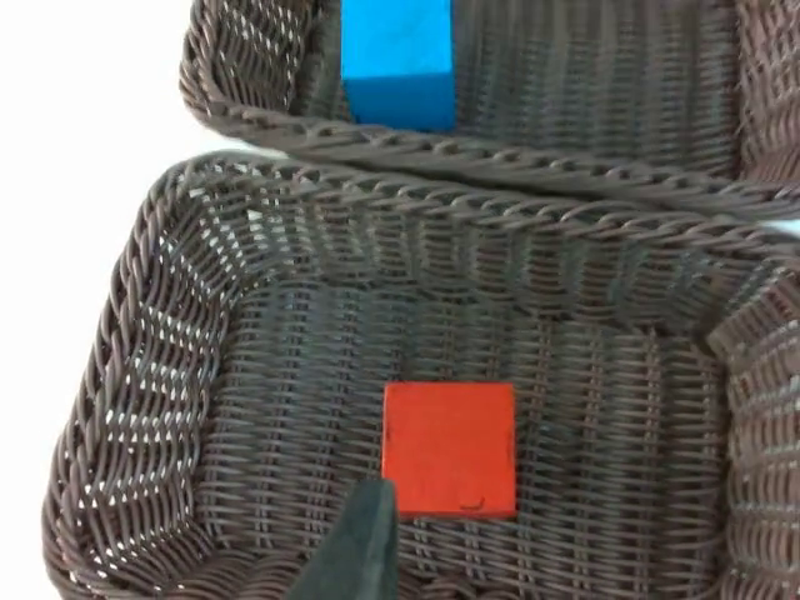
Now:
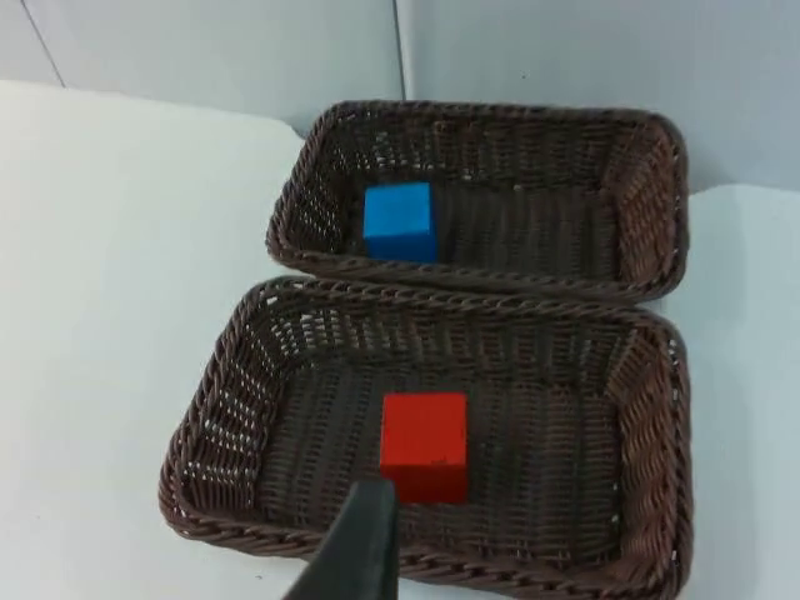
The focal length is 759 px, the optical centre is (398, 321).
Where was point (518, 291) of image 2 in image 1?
[596, 196]
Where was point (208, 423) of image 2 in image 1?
[110, 415]
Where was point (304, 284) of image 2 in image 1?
[249, 166]
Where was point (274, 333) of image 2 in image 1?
[206, 241]
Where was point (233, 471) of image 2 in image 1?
[158, 473]
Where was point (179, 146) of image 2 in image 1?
out of view
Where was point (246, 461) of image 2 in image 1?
[178, 450]
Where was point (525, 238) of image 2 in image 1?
[592, 63]
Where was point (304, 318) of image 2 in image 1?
[252, 217]
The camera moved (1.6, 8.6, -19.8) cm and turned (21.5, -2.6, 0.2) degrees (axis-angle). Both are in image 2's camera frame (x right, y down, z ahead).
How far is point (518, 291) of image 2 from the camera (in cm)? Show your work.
In image 1: (596, 196)
Lens distortion: small
Corrected for the turn = (596, 196) rotated by (-21.5, 2.6, -0.2) degrees = (636, 484)
Shift in y = 484 - 291 = 193 px
Pixels from centre = 484 - 321 = 163 px
Depth = (focal length * move down - pixels from centre * move ahead) / shift = (759 * 8.6 - 163 * (-19.8)) / 193 = (6527.4 - (-3227.4)) / 193 = 9754.8 / 193 = 50.5 cm
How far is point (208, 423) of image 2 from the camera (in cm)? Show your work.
In image 1: (110, 415)
Lens distortion: small
Corrected for the turn = (110, 415) rotated by (-21.5, 2.6, -0.2) degrees = (116, 731)
Shift in y = 731 - 423 = 308 px
Pixels from centre = 731 - 321 = 410 px
Depth = (focal length * move down - pixels from centre * move ahead) / shift = (759 * 8.6 - 410 * (-19.8)) / 308 = (6527.4 - (-8118)) / 308 = 14645.4 / 308 = 47.5 cm
